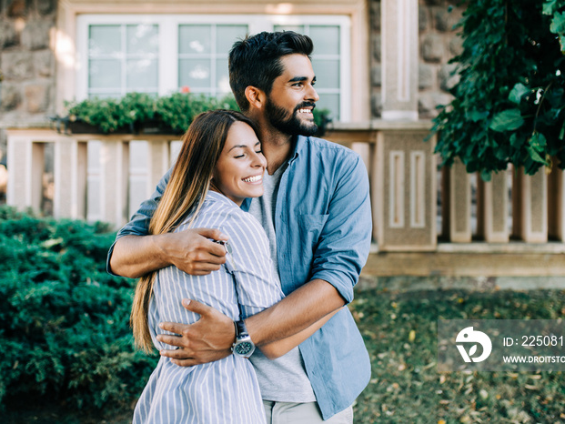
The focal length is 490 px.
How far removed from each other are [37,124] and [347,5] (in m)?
4.14

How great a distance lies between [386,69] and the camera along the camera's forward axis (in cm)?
506

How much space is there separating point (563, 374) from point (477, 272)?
159 cm

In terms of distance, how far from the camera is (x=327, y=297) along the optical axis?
5.17 feet

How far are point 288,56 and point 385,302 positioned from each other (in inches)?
131

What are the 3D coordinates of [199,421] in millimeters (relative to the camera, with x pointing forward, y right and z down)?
(1340, -226, 574)

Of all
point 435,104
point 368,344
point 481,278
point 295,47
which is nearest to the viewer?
point 295,47

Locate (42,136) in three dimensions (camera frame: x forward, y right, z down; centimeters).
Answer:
(513, -250, -79)

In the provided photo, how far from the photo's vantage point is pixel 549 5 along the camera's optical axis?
8.26ft

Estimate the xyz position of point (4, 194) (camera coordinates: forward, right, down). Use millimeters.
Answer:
(6518, -3672, -234)

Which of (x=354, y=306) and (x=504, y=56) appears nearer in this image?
(x=504, y=56)

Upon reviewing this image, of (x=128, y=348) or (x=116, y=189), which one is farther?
(x=116, y=189)

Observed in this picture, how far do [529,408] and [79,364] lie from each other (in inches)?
115

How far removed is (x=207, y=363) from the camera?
1449 millimetres

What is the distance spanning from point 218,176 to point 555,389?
3000 mm

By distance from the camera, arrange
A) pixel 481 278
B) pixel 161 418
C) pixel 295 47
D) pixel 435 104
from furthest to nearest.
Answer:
1. pixel 435 104
2. pixel 481 278
3. pixel 295 47
4. pixel 161 418

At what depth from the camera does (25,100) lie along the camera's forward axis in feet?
21.4

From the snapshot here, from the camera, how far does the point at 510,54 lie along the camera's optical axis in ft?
10.5

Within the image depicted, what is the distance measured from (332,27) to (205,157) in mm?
5686

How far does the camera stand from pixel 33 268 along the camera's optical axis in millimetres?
3634

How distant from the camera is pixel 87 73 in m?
6.73

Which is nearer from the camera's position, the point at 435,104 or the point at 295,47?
the point at 295,47

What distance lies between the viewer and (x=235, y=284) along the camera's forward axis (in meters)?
1.50
